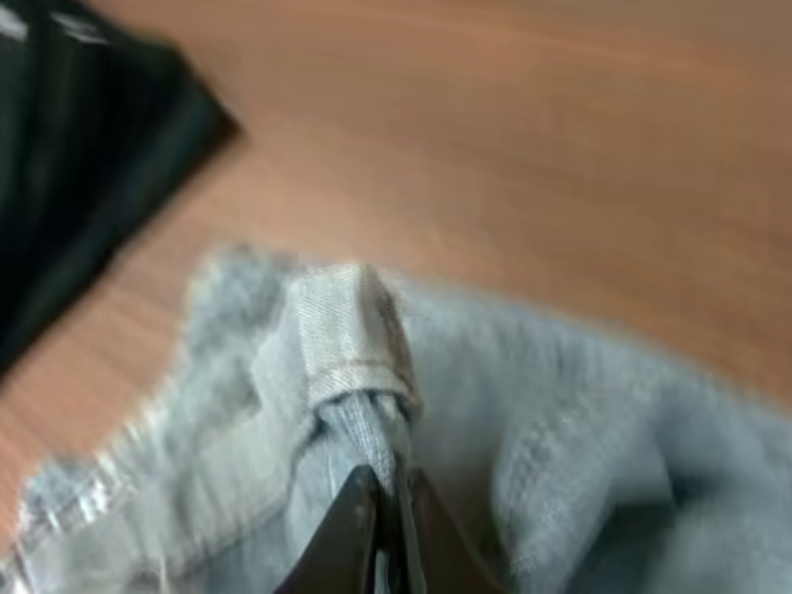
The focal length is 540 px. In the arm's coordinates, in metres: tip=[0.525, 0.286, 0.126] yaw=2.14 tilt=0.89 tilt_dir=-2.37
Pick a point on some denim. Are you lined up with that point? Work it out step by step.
Denim: pixel (626, 479)
Going straight down, the gripper lands at: (473, 518)
Error right in the image ≈ 0.052 m
Error up in the image ≈ 0.012 m
Image right, in the arm's axes = (cos(yaw), sin(yaw)) = (cos(2.14), sin(2.14)) = (-0.539, 0.842)
Image up, in the arm's axes = (-sin(yaw), cos(yaw)) = (-0.842, -0.539)
Move = error right · image right + error up · image up = 0.052 · (-0.539, 0.842) + 0.012 · (-0.842, -0.539) = (-0.038, 0.037) m
New position = tip + move = (0.525, 0.286) + (-0.038, 0.037) = (0.487, 0.323) m
Distance to move = √((-0.038)² + 0.037²) = 0.053 m
Lined up (within 0.02 m)? 0.053 ≥ 0.02, so no
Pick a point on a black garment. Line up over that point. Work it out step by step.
Black garment: pixel (47, 131)
Going straight down, the gripper lands at: (473, 518)
Error right in the image ≈ -0.231 m
Error up in the image ≈ 0.206 m
Image right, in the arm's axes = (cos(yaw), sin(yaw)) = (cos(2.14), sin(2.14)) = (-0.539, 0.842)
Image up, in the arm's axes = (-sin(yaw), cos(yaw)) = (-0.842, -0.539)
Move = error right · image right + error up · image up = -0.231 · (-0.539, 0.842) + 0.206 · (-0.842, -0.539) = (-0.049, -0.306) m
New position = tip + move = (0.525, 0.286) + (-0.049, -0.306) = (0.476, -0.020) m
Distance to move = √((-0.049)² + (-0.306)²) = 0.310 m
Lined up before moving (within 0.02 m)? 0.310 ≥ 0.02, so no
